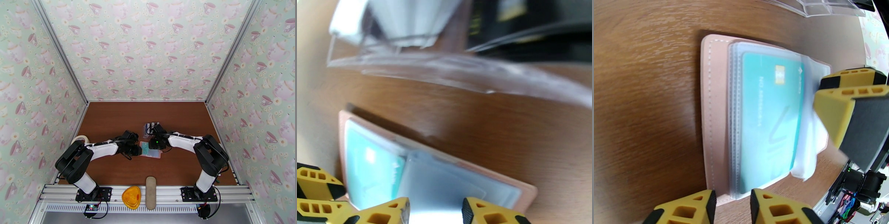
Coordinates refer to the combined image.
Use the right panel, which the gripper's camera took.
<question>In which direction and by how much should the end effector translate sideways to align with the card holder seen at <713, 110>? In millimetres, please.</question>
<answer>Left by 13 mm.</answer>
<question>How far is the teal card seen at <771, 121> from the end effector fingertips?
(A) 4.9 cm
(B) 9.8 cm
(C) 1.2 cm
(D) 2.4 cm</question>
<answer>(A) 4.9 cm</answer>
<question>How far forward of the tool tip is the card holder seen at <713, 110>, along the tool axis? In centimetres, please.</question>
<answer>1.2 cm.</answer>
